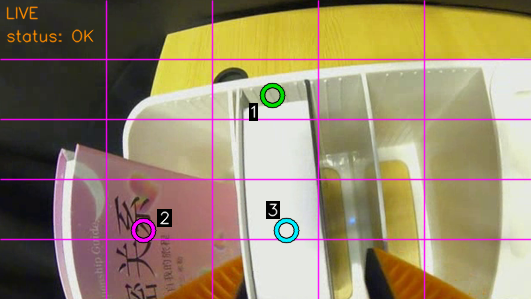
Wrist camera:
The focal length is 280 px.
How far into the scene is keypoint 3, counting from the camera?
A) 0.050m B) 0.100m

B) 0.100m

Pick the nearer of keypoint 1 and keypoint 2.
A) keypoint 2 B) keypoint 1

A) keypoint 2

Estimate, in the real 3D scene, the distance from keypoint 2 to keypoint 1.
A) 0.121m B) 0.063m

A) 0.121m

